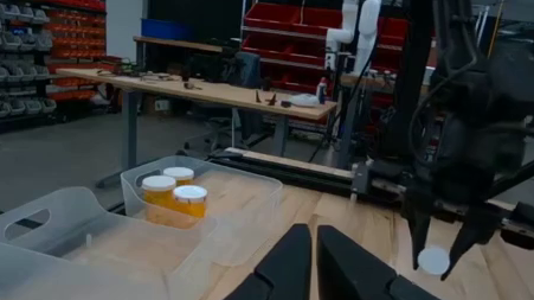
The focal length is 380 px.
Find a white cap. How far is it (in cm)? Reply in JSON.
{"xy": [188, 193], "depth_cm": 50.4}
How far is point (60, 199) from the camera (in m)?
0.433
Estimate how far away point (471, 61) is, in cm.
46.5
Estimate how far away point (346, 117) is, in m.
2.665
